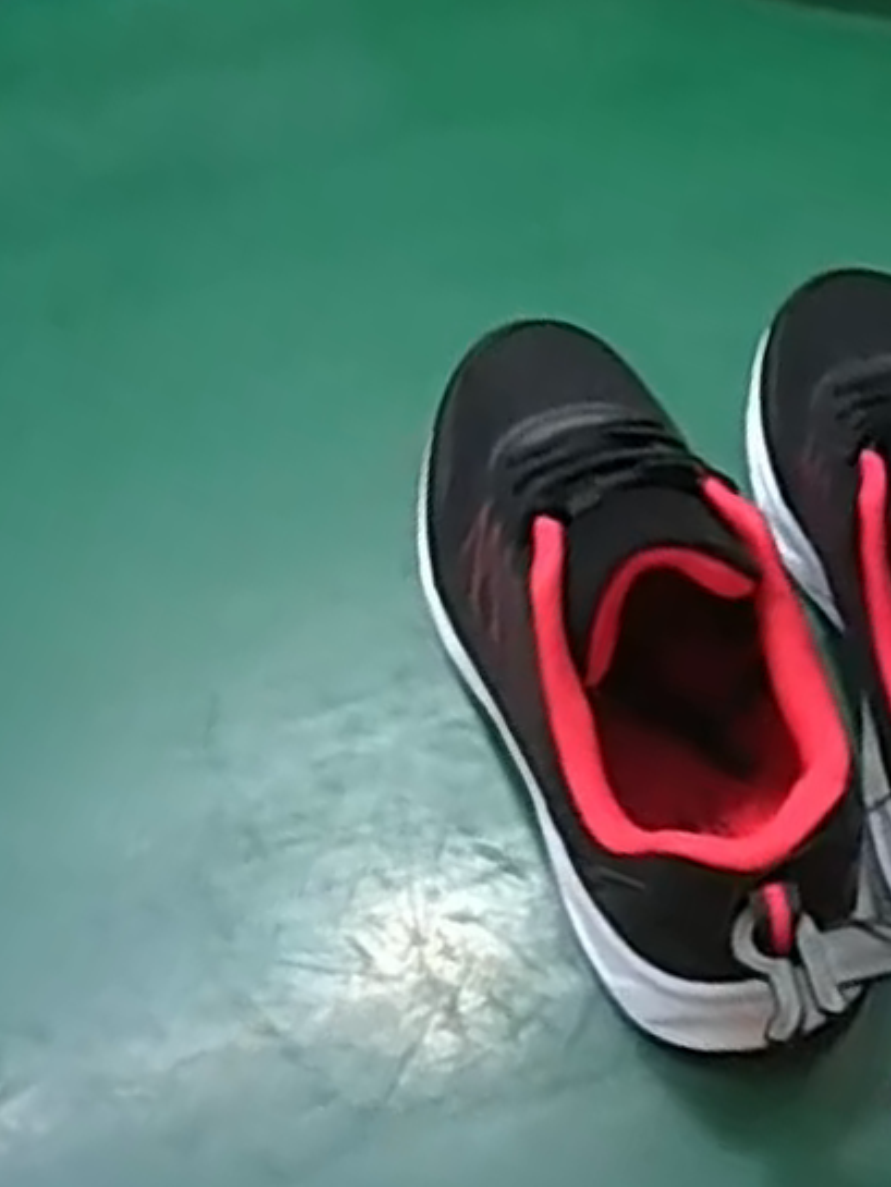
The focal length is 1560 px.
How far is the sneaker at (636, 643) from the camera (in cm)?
46.9
